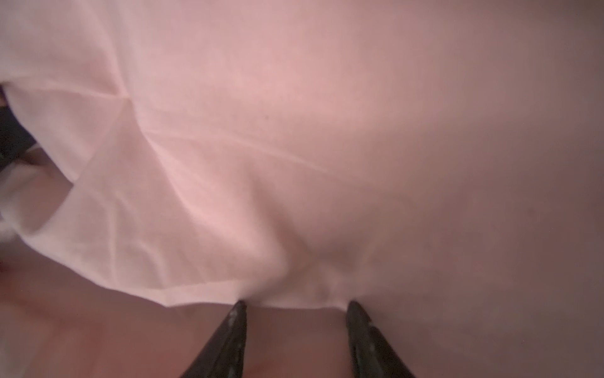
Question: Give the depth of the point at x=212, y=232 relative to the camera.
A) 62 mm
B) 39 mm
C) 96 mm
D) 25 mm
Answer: C

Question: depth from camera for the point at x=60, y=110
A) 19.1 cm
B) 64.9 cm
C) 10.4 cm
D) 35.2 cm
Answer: C

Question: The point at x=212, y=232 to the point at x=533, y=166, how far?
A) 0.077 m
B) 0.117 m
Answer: B

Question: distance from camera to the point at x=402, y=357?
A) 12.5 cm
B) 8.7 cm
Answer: B

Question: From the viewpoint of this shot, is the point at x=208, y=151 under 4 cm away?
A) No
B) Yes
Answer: A

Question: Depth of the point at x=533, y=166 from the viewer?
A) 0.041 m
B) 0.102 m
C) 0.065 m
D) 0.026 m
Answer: C

